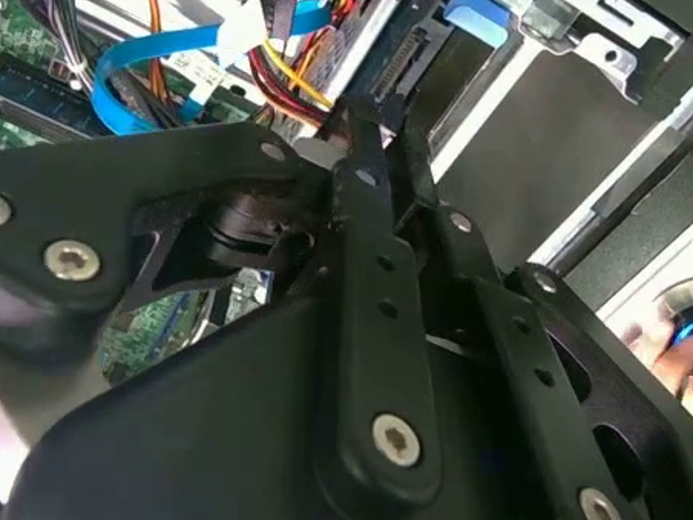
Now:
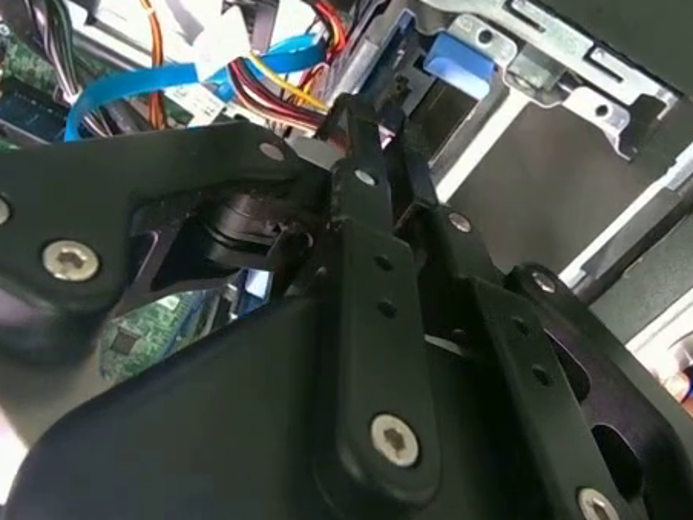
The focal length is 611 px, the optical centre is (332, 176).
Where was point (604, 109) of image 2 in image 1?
[613, 55]
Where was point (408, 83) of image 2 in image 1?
[426, 34]
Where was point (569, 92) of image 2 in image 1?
[577, 42]
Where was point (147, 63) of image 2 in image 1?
[143, 35]
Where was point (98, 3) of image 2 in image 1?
out of view
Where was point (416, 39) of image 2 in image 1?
out of view
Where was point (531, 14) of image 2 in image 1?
out of view
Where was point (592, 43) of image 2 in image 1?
out of view
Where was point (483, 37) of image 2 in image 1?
out of view
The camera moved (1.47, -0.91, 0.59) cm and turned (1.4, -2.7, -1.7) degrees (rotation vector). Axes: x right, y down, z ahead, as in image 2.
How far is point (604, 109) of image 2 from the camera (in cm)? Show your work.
In image 1: (613, 55)
Lens distortion: small
With the camera's turn undone = (613, 55) rotated by (-1.4, 2.7, 1.7) degrees = (651, 77)
Shift in x = 651 - 604 = 47 px
Pixels from centre = 651 - 332 = 319 px
Depth = (focal length * move right - pixels from centre * move ahead) / shift = (611 * 1.47 - 319 * 0.59) / 47 = (898.17 - 188.21) / 47 = 709.96 / 47 = 15.1 cm
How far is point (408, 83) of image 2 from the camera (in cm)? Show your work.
In image 1: (426, 34)
Lens distortion: small
With the camera's turn undone = (426, 34) rotated by (-1.4, 2.7, 1.7) degrees = (459, 52)
Shift in x = 459 - 408 = 51 px
Pixels from centre = 459 - 332 = 127 px
Depth = (focal length * move right - pixels from centre * move ahead) / shift = (611 * 1.47 - 127 * 0.59) / 51 = (898.17 - 74.93) / 51 = 823.24 / 51 = 16.1 cm
